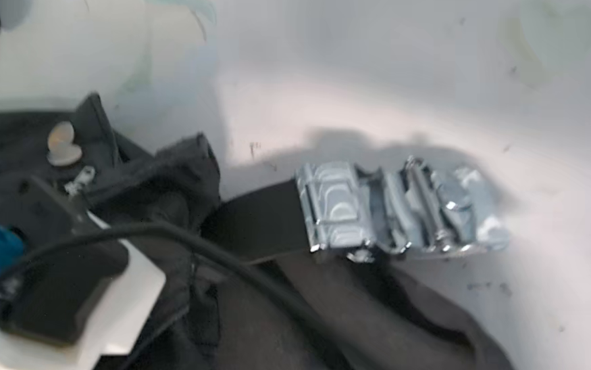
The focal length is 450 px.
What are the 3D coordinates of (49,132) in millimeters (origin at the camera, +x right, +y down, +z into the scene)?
(-131, -25, 219)

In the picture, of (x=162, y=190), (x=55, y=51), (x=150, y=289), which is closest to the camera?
(x=150, y=289)

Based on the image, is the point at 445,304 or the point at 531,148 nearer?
the point at 445,304

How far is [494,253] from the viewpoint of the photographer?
0.242 m

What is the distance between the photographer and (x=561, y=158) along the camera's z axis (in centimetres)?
24.5

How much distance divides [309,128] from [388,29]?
6.1 cm

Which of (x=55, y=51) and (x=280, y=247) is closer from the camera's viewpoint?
(x=280, y=247)

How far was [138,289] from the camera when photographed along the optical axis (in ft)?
0.431

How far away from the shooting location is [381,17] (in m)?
0.245

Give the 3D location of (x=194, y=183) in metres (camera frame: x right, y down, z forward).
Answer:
(-0.045, 0.000, 0.199)

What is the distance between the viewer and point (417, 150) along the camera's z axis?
0.243 m

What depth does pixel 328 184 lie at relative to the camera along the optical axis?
210mm

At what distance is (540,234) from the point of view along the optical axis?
0.797 ft

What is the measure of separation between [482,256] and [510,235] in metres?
0.015

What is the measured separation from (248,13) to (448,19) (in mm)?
98

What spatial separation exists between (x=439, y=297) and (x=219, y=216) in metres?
0.092

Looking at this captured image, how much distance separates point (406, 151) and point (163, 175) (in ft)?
0.395

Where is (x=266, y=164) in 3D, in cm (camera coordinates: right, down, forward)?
(-1.7, -1.0, 24.0)

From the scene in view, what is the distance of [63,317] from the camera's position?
11.2cm

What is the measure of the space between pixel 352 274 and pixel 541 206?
97 millimetres

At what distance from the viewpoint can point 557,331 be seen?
0.242 metres

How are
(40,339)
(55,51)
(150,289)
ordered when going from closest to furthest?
(40,339) → (150,289) → (55,51)

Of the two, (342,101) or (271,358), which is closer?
(271,358)
